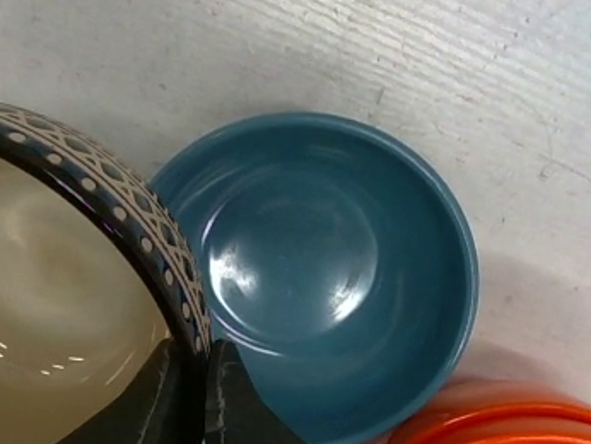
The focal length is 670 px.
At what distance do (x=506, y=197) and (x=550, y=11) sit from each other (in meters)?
0.064

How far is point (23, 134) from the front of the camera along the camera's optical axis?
0.116 metres

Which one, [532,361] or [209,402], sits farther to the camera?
[532,361]

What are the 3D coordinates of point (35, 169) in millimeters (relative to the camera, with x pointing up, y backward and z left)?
(9, -112, 44)

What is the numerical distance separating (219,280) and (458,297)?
0.089 meters

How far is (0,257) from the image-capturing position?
0.173 metres

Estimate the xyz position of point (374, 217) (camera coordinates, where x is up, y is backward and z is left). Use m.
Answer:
(0.001, -0.245, -0.028)

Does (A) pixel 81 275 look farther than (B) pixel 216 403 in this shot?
Yes

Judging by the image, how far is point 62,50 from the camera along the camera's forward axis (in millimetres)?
238

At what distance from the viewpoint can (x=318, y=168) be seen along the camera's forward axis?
238 mm

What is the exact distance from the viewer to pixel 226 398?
4.05 inches

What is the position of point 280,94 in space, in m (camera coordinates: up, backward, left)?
(0.045, -0.244, 0.006)

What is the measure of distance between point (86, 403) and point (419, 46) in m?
0.162

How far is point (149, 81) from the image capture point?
0.792ft

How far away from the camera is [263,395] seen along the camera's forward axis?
251mm

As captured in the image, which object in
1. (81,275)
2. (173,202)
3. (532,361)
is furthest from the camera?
(532,361)

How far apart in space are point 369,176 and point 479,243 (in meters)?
0.056

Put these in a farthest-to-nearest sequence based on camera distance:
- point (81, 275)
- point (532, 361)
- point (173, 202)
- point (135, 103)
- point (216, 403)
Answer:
point (532, 361) → point (135, 103) → point (173, 202) → point (81, 275) → point (216, 403)

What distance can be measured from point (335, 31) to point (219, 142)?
65mm

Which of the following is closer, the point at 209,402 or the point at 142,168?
the point at 209,402

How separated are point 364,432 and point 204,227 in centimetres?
9.2

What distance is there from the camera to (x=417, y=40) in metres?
0.241

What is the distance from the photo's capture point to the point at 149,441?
9.3 cm
